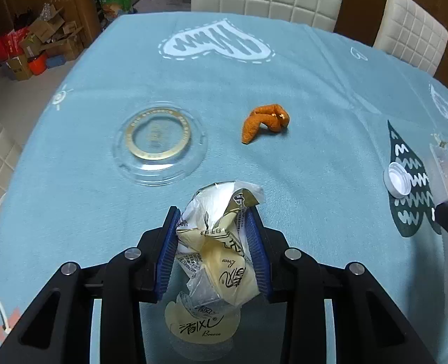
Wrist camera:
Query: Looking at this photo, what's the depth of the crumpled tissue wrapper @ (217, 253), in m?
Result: 0.092 m from the camera.
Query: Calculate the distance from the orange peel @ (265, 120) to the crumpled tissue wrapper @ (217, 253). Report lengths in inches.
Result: Roughly 5.2 in in a straight line.
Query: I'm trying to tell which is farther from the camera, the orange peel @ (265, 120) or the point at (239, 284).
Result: The orange peel @ (265, 120) is further away.
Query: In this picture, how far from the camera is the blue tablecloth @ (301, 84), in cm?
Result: The depth is 24.0 cm.
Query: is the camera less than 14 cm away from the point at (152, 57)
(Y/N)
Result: N
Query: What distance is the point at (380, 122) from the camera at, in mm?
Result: 229 mm.
